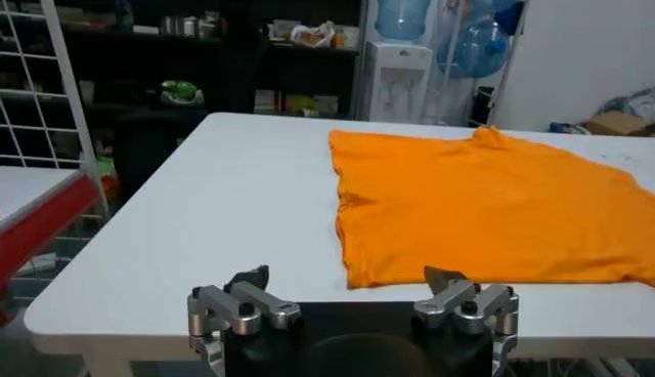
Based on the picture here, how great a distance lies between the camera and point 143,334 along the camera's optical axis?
25.8 cm

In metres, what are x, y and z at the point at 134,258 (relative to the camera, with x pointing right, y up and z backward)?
(-0.195, -0.067, -0.332)

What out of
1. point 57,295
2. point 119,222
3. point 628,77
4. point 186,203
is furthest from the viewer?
point 628,77

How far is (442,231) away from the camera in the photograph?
0.407 m

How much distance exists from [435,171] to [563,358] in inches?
12.82

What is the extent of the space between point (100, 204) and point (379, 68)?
147.2 centimetres

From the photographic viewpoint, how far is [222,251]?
1.154 ft

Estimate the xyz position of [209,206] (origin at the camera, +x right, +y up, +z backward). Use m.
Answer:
(-0.154, -0.019, -0.426)

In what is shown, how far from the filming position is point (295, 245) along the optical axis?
0.370 m

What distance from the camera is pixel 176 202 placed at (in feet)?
1.402

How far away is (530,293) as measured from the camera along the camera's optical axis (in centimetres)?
32.6

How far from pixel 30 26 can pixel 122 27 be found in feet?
1.224

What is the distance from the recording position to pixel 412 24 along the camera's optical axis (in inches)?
68.10

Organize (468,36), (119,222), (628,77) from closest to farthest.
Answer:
(119,222)
(468,36)
(628,77)

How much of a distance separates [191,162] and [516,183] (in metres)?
0.525

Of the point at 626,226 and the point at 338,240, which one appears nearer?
the point at 338,240

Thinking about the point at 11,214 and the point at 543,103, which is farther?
the point at 543,103

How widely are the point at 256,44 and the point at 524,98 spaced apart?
1854 millimetres

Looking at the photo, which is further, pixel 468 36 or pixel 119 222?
pixel 468 36

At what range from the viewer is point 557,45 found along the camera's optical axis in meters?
2.104

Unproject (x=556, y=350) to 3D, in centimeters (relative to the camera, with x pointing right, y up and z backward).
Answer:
(19.5, -13.7, -28.7)

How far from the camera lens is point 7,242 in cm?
38.9

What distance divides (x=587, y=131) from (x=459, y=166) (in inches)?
84.80
